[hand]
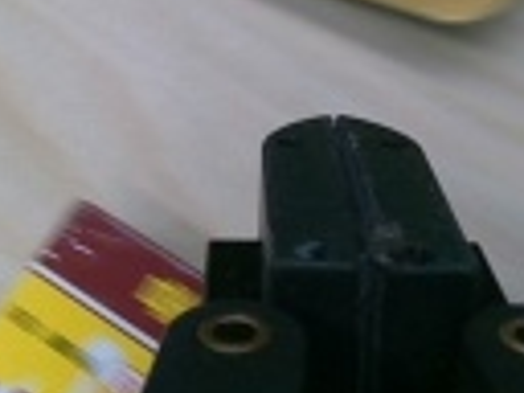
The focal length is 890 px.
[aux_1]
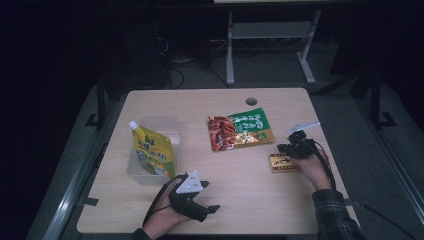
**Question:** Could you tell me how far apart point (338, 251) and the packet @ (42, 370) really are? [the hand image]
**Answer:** About 80 mm apart.

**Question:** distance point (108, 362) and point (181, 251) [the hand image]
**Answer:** That's roughly 21 mm.

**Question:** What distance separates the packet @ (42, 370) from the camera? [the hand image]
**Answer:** About 142 mm from the camera.

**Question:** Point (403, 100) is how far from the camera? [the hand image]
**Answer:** Maybe 155 mm.

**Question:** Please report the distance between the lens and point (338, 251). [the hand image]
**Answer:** The depth is 78 mm.

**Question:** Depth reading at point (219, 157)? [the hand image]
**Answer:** Estimated at 153 mm.

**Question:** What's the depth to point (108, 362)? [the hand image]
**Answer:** It's roughly 142 mm from the lens.

